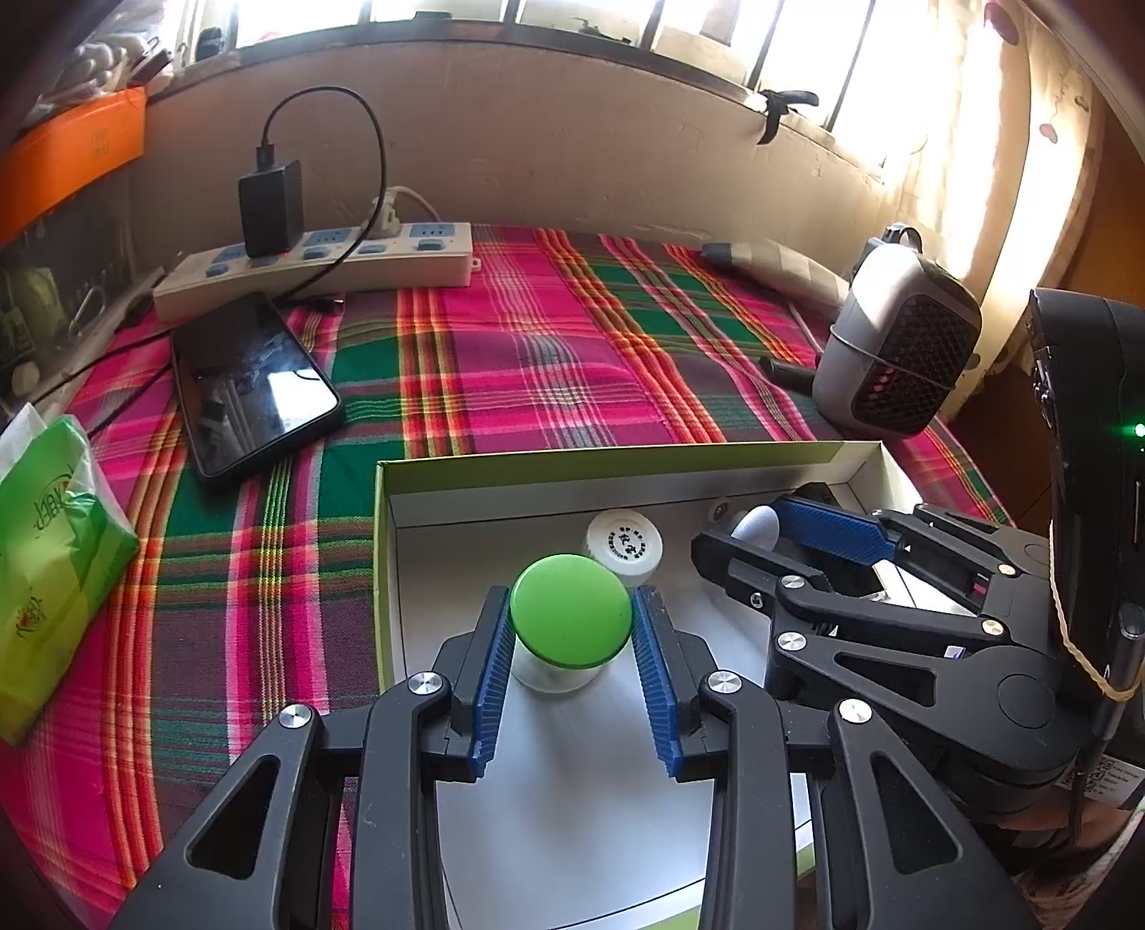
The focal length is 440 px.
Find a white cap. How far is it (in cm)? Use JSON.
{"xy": [622, 541], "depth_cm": 14.4}
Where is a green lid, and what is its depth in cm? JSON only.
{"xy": [570, 608], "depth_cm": 11.2}
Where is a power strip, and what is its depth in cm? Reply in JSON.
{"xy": [427, 253], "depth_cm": 25.1}
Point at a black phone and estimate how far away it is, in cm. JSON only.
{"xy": [256, 398], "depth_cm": 16.5}
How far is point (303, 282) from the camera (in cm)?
23.1
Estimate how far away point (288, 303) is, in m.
0.233
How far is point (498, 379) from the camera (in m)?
0.215
